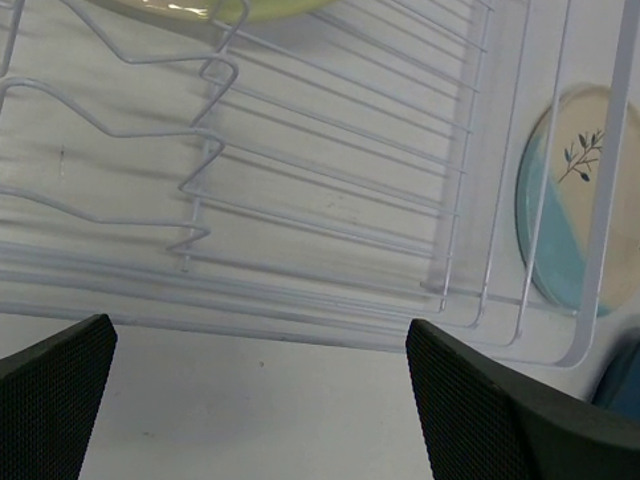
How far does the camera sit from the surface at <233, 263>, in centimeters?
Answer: I'd say 30.2 cm.
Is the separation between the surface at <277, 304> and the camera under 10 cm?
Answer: no
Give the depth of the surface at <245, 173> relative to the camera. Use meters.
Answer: 0.305 m or so.
